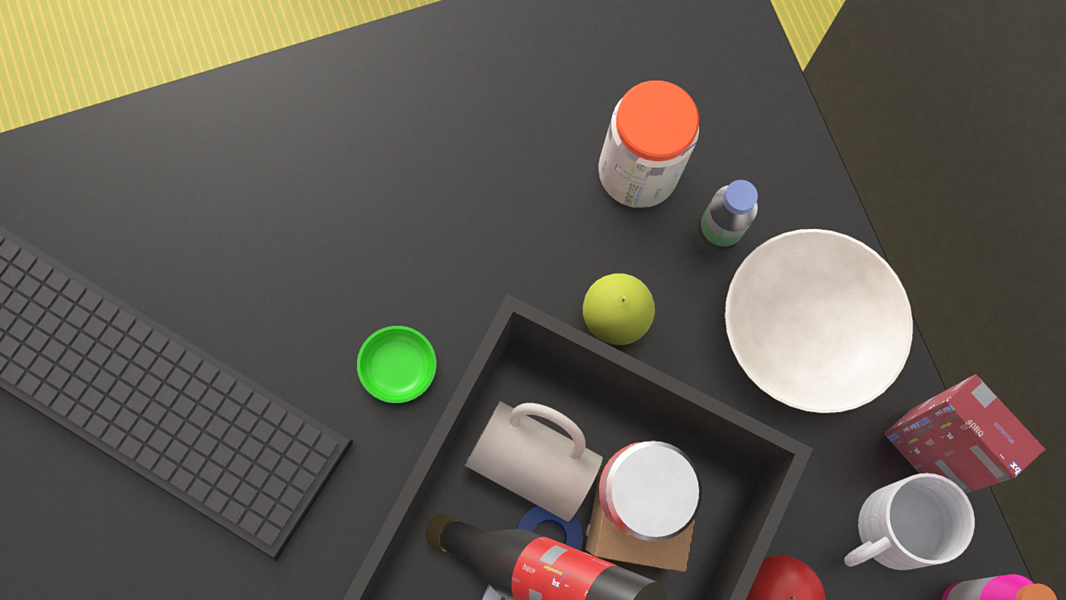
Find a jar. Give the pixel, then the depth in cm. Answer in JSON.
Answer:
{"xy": [648, 143], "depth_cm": 117.9}

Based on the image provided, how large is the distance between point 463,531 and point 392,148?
404 millimetres

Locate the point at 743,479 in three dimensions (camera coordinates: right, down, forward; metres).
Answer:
(0.201, 0.171, 1.238)

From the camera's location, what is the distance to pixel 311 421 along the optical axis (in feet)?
3.99

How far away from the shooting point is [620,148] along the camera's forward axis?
1.20 meters

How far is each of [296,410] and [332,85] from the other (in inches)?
13.39

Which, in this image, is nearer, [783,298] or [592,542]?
[592,542]

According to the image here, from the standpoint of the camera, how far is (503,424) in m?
1.15

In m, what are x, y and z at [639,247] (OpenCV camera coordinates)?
(0.107, -0.052, 1.297)

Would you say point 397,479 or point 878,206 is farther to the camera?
point 878,206

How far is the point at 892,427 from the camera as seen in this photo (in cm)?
125.1

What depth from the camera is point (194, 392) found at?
121.4cm

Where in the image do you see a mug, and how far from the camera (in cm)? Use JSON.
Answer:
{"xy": [536, 457], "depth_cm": 114.8}

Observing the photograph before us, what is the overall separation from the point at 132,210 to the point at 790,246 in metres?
0.65

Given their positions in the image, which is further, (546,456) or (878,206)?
(878,206)

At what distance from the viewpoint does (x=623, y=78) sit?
134.5cm

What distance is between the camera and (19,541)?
3.889 feet

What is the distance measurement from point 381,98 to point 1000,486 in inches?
41.96

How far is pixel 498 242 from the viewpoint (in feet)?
4.23
